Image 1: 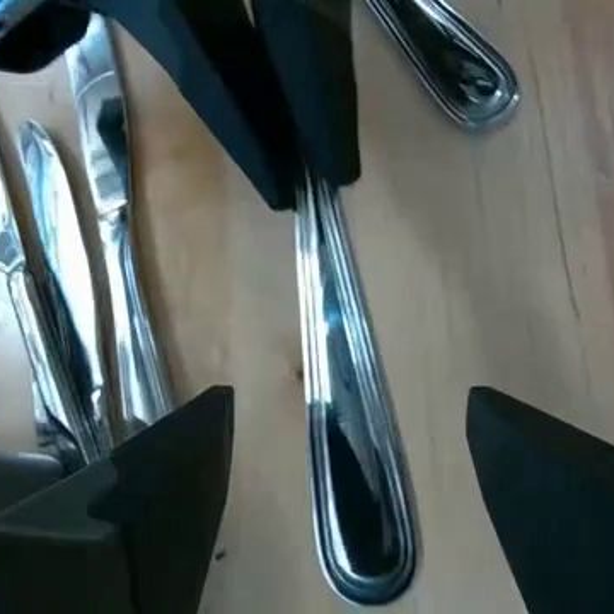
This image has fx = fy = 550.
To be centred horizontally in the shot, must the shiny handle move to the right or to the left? left
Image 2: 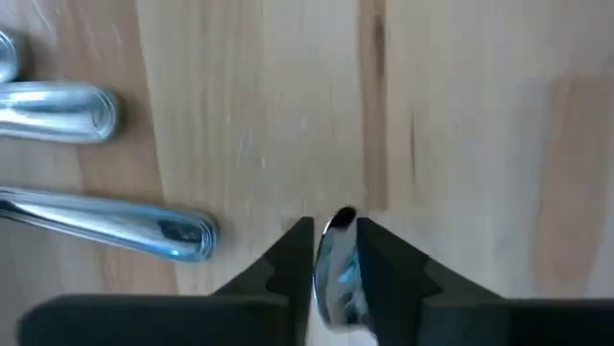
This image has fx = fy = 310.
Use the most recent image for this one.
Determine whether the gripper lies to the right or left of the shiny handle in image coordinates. right
